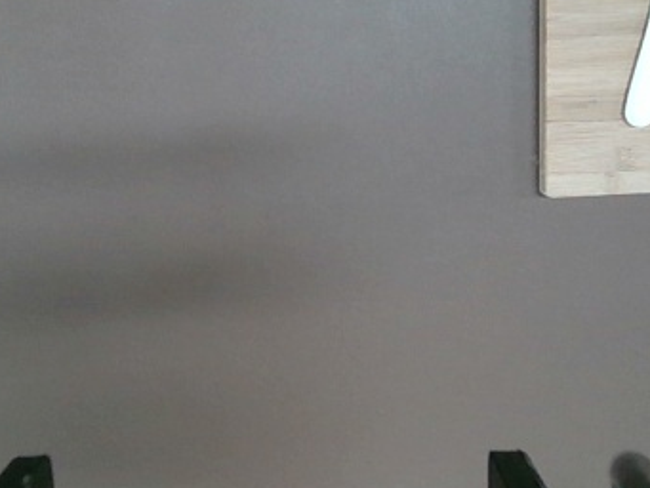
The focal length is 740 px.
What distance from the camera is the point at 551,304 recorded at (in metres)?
0.56

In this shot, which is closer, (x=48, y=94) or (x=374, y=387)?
(x=48, y=94)

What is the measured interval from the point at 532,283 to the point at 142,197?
297 mm

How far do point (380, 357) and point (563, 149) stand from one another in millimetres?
205

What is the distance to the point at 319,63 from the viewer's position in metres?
0.52

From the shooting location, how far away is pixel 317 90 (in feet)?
1.71

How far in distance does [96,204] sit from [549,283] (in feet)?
1.12

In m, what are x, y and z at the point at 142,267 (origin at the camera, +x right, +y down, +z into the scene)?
(-0.136, 0.017, 0.551)

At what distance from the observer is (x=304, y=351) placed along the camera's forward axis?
0.57 metres

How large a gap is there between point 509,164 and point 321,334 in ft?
0.62

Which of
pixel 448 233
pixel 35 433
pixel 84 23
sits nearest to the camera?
pixel 84 23

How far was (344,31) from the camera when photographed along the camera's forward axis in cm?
51.0

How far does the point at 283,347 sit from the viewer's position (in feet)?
1.86

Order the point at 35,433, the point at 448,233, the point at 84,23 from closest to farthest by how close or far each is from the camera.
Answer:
the point at 84,23
the point at 448,233
the point at 35,433

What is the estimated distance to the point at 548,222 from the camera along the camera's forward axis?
1.794 ft

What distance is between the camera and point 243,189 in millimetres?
537

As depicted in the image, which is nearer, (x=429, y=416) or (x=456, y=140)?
(x=456, y=140)

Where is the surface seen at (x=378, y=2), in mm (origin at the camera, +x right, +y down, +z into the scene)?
(37, -168, 505)

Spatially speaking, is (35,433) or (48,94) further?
(35,433)

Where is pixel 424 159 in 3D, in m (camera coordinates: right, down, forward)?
(0.072, -0.062, 0.534)

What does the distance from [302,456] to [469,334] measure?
0.16 metres

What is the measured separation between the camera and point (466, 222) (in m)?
0.55

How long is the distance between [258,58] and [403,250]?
176 mm
